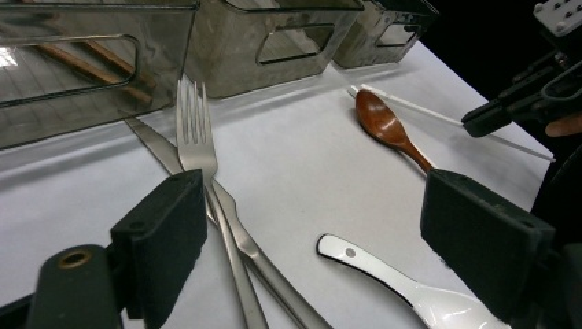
distance from camera to pixel 335,37? Write numbers in words.
=> twenty-seven centimetres
Quick one: how much further out is pixel 213,74 than pixel 136,71? Write numbers in words.
=> four centimetres
Checking: how far is pixel 551,133 from my camera right now? Write numbers in words.
=> twenty-eight centimetres
Tell me the distance from the viewpoint to pixel 55,50. Write numbers in words.
=> eighteen centimetres
Going by depth from the camera, is pixel 519,132 the nearer one relative to pixel 369,156? Reply YES or NO.
=> NO
Distance, pixel 213,74 to pixel 335,37? Write numbers in words.
=> thirteen centimetres
Tell me how far it is between pixel 55,50 and pixel 369,156. Write numbers in words.
=> twenty-four centimetres
